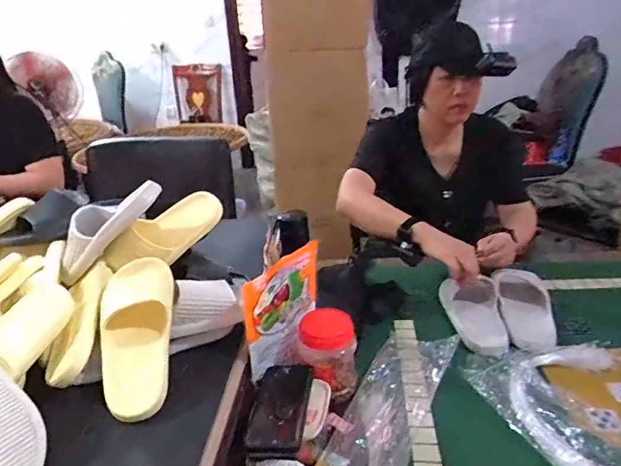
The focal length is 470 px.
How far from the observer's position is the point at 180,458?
1.974ft

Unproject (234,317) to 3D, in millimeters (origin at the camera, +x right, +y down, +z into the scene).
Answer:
(-119, 132, 733)

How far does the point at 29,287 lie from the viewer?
28.42 inches

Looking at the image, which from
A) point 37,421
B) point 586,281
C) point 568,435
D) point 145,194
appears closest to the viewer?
point 37,421

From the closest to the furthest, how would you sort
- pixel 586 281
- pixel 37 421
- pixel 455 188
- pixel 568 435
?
pixel 37 421
pixel 568 435
pixel 586 281
pixel 455 188

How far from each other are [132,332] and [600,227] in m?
1.793

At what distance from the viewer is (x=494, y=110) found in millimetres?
2671

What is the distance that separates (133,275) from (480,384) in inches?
22.74

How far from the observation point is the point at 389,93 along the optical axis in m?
2.587

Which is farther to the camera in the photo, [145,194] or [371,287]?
[371,287]

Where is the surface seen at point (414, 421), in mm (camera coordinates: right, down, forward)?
(161, 292, 726)

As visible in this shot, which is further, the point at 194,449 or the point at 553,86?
the point at 553,86

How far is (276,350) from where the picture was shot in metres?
0.777

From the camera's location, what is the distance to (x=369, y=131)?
4.110 ft

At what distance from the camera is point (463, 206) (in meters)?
1.353

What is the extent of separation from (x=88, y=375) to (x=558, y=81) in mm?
2470

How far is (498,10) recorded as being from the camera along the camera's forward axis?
252.3 cm

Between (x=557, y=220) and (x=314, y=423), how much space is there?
156.0 centimetres

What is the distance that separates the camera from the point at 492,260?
109.2 centimetres

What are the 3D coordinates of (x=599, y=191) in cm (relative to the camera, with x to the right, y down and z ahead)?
(110.8, -16.0, 180.3)

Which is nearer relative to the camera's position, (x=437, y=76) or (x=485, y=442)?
(x=485, y=442)

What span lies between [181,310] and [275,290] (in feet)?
0.494

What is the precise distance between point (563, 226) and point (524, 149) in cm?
70.1
